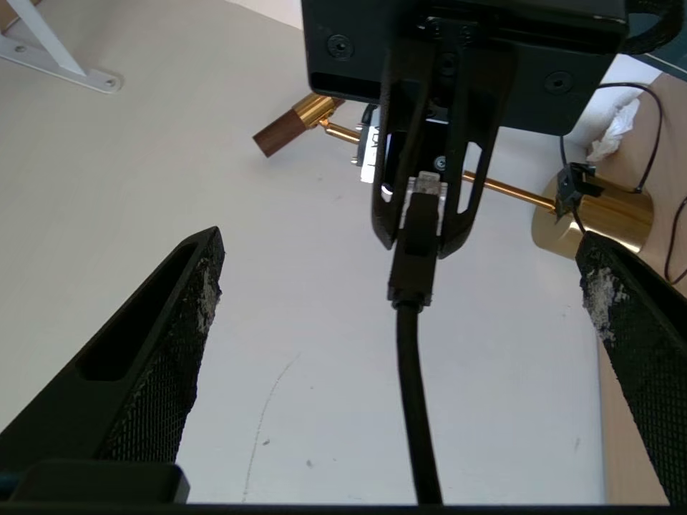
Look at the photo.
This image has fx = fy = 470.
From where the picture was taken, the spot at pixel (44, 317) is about 48.3 centimeters away.
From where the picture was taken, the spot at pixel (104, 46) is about 70.0 centimeters away.
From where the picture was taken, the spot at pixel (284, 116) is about 61.7 centimeters away.
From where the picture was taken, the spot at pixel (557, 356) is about 58.4 centimeters away.
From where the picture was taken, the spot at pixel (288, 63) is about 76.0 centimeters away.
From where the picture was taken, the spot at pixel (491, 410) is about 52.5 centimeters away.
